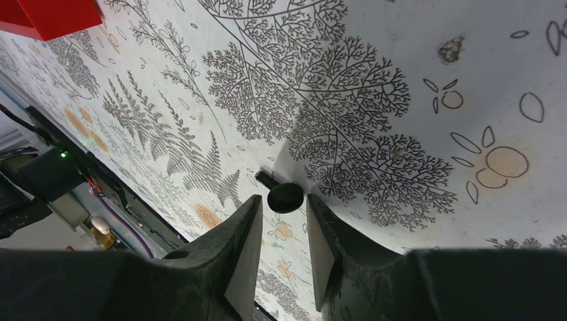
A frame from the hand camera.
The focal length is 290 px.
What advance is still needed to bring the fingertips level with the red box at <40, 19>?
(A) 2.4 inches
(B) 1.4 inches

A

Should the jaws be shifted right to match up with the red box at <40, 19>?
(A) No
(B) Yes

A

